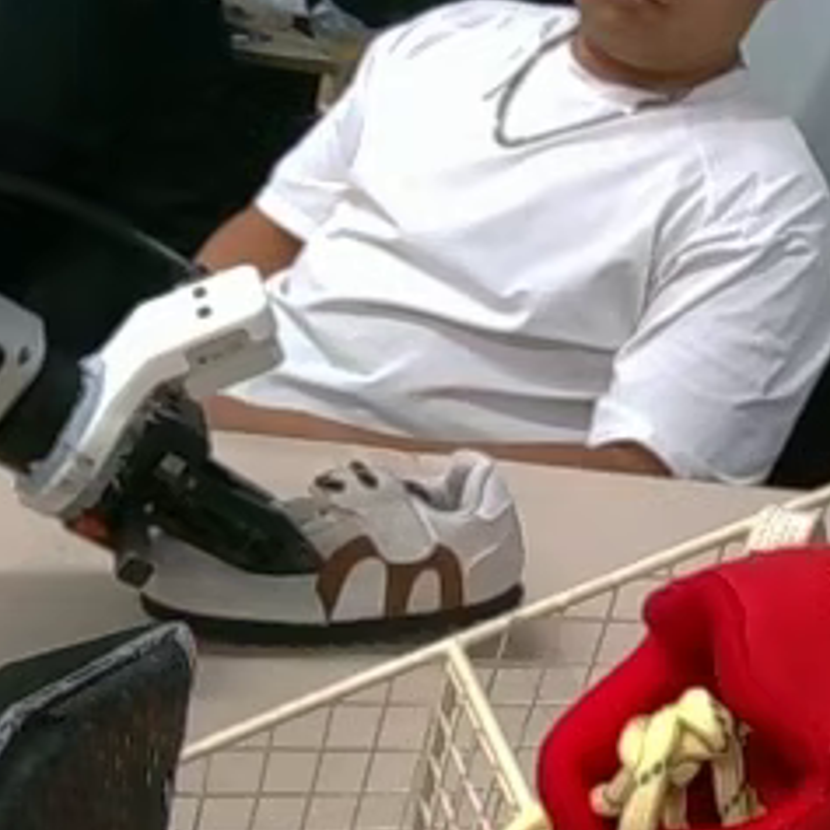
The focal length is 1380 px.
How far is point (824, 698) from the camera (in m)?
0.211
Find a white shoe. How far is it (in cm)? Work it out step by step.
Location: (422, 544)
Opposite edges: (331, 472), (336, 640)
Span in pixels = sqrt((336 - 331)^2 + (640 - 472)^2) = 168 px
Physical span: about 6.8 cm
Distance = focal length * physical span / span in pixels = 1380 * 6.8 / 168 = 55.9 cm
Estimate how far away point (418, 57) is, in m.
1.119
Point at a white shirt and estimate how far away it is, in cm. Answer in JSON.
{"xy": [607, 281], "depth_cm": 100.0}
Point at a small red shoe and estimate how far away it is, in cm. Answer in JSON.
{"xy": [779, 789], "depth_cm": 21.6}
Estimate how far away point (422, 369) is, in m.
1.052
